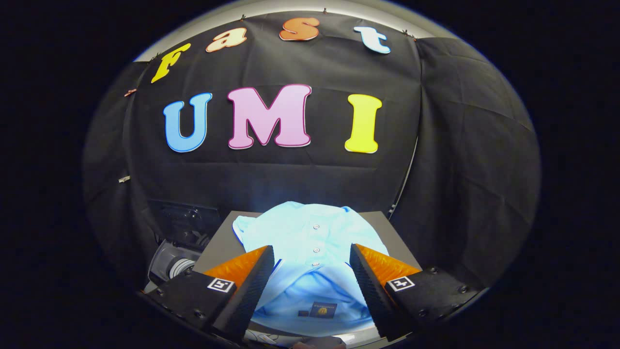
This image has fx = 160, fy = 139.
Checking the spot at pixel (332, 69) against the light blue buttoned shirt at (310, 242), the one with less depth is the light blue buttoned shirt at (310, 242).
From the lens, the spot at pixel (194, 155) is about 594 millimeters away.
The spot at pixel (295, 150) sits 659 millimeters from the camera.
The segment joining the light blue buttoned shirt at (310, 242) and the spot at pixel (288, 236) has a length of 36 millimeters.
